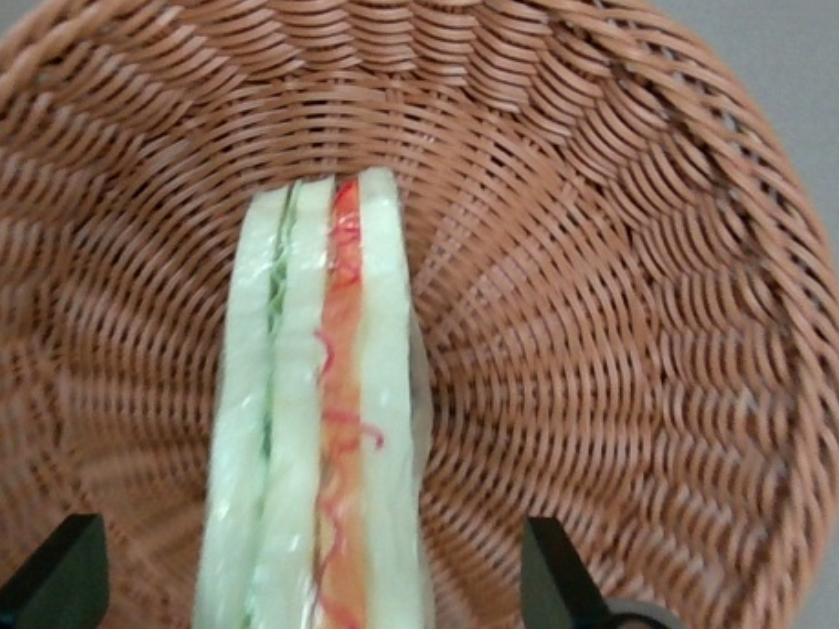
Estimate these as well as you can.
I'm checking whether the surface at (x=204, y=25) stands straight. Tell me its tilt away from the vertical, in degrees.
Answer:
28
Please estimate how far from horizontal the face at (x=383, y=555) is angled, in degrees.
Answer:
40
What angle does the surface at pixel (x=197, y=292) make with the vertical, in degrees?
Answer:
82
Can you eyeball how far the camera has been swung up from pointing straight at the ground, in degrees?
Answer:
11
